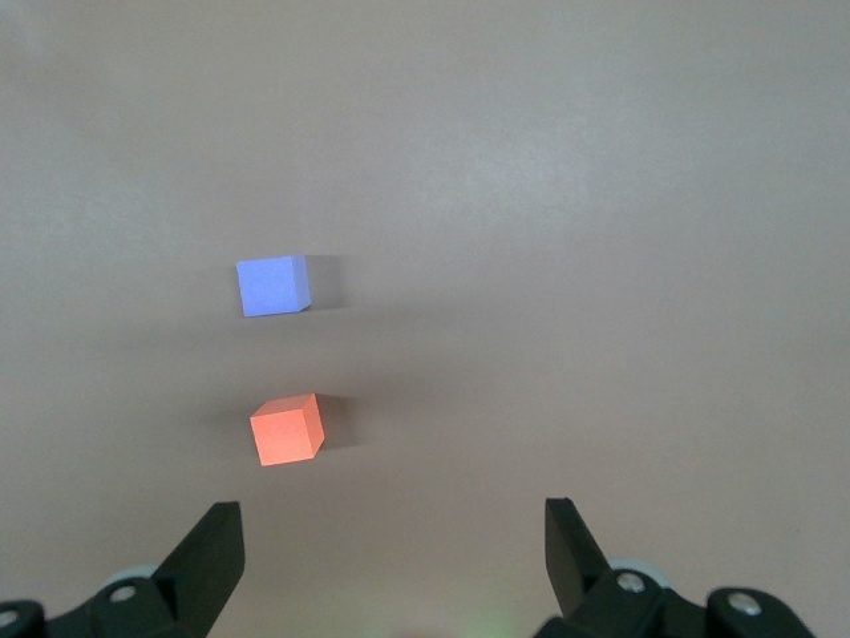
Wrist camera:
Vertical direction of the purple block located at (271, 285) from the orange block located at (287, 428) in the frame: up
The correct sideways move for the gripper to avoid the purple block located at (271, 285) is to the right.
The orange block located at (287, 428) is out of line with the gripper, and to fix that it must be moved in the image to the right.
